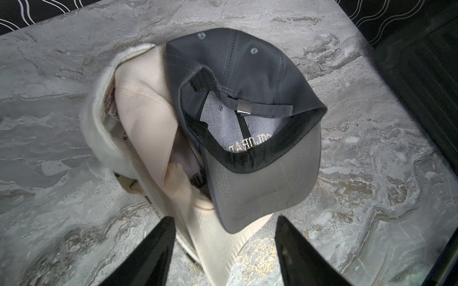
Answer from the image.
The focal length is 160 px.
Prompt: Which horizontal side of the upturned dark-grey fabric baseball cap at [247, 61] does the robot's hand occupy in the photo?
Response: left

Prompt: which way does the upturned dark-grey fabric baseball cap at [247, 61] move in the image to get to the silver metal buckle at [242, 108], up or down?
Response: down

Prompt: Which direction, right or left, takes the gripper farther from the silver metal buckle at [242, 108]?
Response: left

Prompt: Would a 100 mm advance along the gripper axis leave the fingertips short of the level of the upturned dark-grey fabric baseball cap at [247, 61]?
Response: yes

Prompt: If the gripper travels 300 mm the way it's pointing, do its fingertips stop short of the point level with the silver metal buckle at [242, 108]?
Response: no

